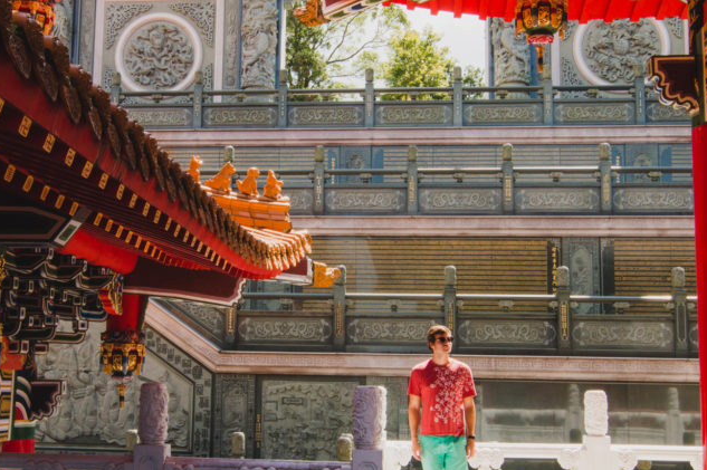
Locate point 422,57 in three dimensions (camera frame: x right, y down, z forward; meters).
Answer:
(1.65, -4.29, 21.13)

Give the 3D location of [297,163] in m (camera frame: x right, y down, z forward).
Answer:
(-1.13, -1.43, 17.20)

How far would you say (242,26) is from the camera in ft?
65.0

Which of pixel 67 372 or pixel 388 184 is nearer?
pixel 67 372

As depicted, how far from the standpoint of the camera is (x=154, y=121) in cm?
1742

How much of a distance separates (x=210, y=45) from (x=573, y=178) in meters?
8.77

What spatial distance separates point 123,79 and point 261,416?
1017 centimetres

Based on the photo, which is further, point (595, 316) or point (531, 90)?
point (531, 90)

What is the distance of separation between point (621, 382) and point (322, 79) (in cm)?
1122

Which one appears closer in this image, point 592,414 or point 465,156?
point 592,414

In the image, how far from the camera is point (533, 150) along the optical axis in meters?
17.4

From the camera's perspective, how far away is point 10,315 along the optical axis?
519 cm

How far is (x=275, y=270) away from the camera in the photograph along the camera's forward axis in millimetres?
6849

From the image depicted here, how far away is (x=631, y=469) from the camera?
7057 millimetres

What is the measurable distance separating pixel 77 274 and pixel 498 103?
13.1 metres

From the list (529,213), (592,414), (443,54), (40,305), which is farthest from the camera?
(443,54)

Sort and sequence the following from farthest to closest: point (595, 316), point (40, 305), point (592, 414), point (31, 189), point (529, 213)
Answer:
1. point (529, 213)
2. point (595, 316)
3. point (592, 414)
4. point (40, 305)
5. point (31, 189)

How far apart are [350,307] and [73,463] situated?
318 inches

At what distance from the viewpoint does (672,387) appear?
40.8 ft

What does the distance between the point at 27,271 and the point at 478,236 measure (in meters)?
11.5

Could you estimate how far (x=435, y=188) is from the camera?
15.2 m

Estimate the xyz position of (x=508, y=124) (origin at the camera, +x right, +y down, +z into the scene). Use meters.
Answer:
(3.03, -2.17, 17.28)

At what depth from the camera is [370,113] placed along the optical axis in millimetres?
17354
